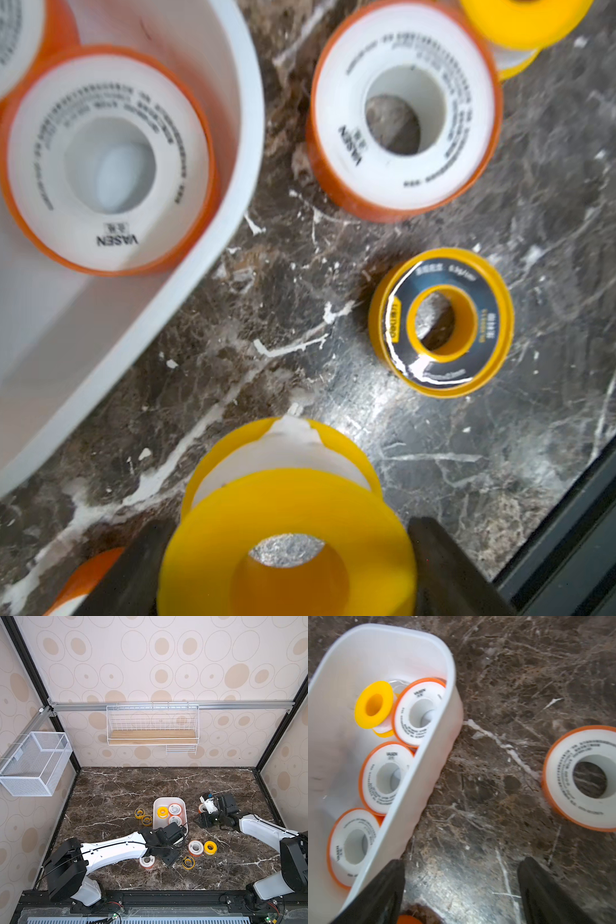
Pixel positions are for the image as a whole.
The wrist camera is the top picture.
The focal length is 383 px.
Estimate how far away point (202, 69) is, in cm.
12.1
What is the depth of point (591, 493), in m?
0.18
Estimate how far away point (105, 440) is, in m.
0.16
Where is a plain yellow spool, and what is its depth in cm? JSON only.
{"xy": [280, 528], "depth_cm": 8.3}
